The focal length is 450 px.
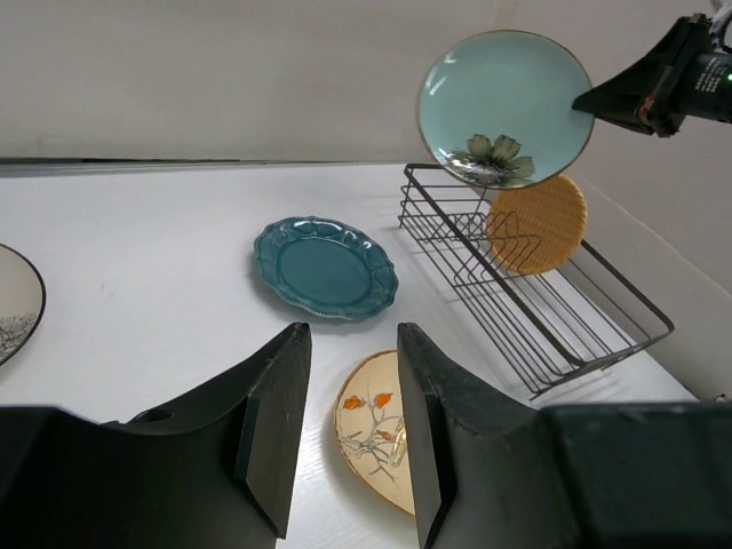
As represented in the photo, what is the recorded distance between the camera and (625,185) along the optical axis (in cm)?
79.7

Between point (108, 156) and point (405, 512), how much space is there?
630 mm

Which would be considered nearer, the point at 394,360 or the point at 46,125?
the point at 394,360

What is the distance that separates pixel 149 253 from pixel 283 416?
1.693 ft

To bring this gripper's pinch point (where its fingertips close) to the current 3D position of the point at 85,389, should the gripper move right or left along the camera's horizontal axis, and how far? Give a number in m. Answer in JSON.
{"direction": "left", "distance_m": 0.256}

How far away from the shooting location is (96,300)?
0.480 m

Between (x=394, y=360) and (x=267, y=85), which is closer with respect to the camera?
(x=394, y=360)

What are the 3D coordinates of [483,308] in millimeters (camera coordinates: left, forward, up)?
(-177, 696, -42)

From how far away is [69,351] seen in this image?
0.429 meters

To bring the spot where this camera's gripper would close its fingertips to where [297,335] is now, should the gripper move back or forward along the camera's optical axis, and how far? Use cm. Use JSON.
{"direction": "back", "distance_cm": 2.1}

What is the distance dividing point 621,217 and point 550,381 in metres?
0.376

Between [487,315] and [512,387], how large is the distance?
0.419 ft

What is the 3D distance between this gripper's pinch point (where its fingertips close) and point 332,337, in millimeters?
409

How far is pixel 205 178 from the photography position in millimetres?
697

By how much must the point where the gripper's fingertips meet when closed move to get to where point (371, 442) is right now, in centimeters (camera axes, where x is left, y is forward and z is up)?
(-0.8, 31.2, -15.0)

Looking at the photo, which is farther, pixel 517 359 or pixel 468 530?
pixel 517 359

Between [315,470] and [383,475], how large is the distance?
0.068 m

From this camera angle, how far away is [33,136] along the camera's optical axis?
58.8cm

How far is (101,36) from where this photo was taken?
552mm

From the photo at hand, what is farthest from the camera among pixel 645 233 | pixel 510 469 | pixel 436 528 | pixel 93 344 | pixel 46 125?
pixel 645 233

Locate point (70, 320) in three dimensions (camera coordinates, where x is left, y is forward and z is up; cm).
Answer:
(30.5, 45.2, -4.1)

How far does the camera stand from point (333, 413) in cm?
47.8

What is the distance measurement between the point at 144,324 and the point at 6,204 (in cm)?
24.5

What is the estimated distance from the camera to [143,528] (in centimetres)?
4.9

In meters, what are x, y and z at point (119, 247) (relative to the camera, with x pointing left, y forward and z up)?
(0.305, 0.542, 0.041)

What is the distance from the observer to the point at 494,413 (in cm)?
7.3

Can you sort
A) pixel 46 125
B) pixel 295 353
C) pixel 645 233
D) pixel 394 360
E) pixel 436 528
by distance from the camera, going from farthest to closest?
pixel 645 233
pixel 46 125
pixel 394 360
pixel 295 353
pixel 436 528
